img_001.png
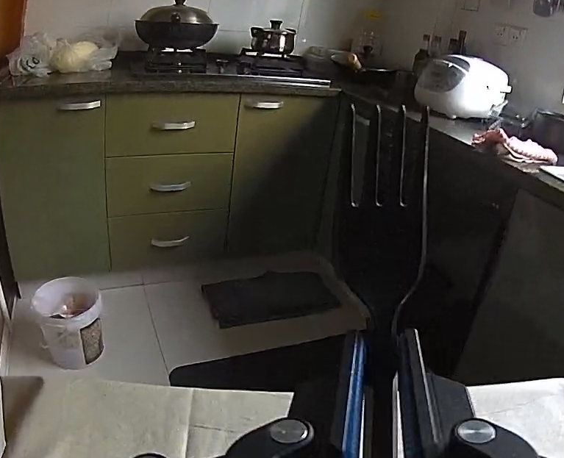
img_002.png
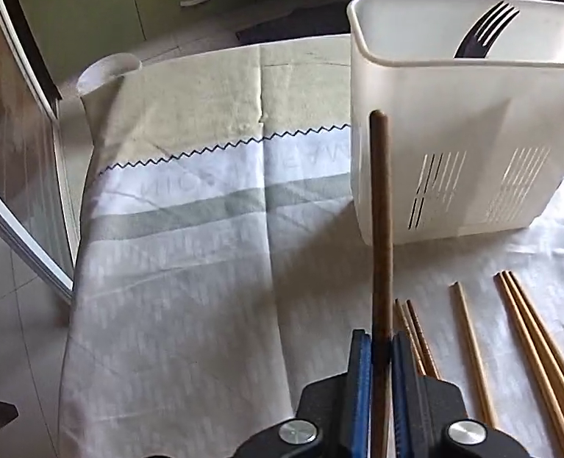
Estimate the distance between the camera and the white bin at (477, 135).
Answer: around 21 centimetres
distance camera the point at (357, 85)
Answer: around 21 centimetres
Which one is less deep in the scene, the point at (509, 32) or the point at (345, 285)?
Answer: the point at (509, 32)
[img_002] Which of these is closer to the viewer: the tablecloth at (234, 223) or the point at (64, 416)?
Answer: the point at (64, 416)
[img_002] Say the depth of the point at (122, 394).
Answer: around 27 centimetres
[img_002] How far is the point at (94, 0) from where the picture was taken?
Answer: around 139 centimetres
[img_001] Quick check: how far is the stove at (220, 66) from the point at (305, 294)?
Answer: around 94 centimetres
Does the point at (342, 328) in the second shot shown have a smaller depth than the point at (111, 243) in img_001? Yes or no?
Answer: yes
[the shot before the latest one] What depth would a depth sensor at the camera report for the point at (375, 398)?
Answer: around 11 centimetres
